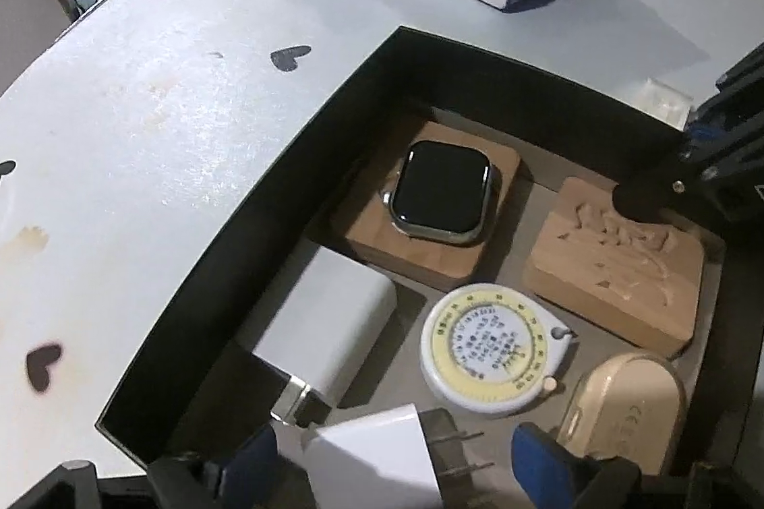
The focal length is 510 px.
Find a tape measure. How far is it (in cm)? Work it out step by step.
Pixel: (489, 348)
Edge pixels: (424, 321), (556, 383)
Size in the image = √((556 − 424)² + (383 − 321)²) = 146 px
Real size ≈ 5.6 cm
Depth = focal length × real size / size in the image = 510 × 5.6 / 146 = 19.6 cm
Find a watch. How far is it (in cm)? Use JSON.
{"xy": [440, 193], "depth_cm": 19.6}
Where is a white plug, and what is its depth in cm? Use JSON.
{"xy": [375, 470], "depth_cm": 16.1}
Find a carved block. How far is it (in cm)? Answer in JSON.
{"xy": [618, 275], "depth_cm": 19.1}
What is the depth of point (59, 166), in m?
0.264
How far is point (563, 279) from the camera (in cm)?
19.0
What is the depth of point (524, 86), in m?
0.189
